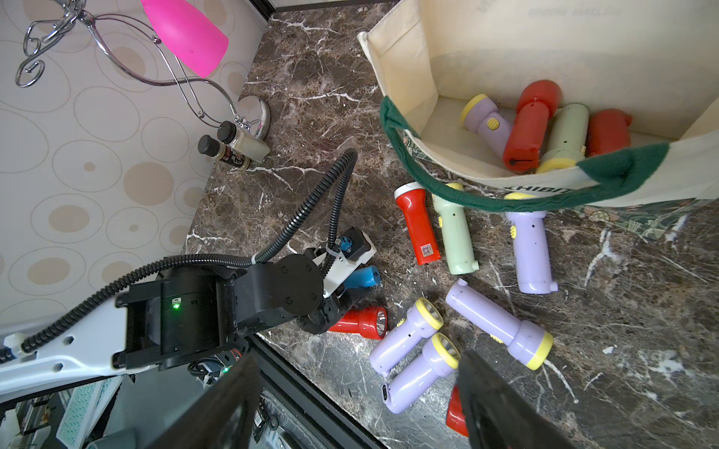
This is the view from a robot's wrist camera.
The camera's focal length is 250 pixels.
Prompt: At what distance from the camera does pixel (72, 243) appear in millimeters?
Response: 547

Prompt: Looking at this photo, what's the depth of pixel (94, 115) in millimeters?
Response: 519

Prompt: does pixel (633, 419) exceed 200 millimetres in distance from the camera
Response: yep

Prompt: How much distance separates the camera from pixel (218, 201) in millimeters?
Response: 652

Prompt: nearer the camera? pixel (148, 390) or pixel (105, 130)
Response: pixel (105, 130)

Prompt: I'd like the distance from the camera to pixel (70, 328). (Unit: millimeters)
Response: 199

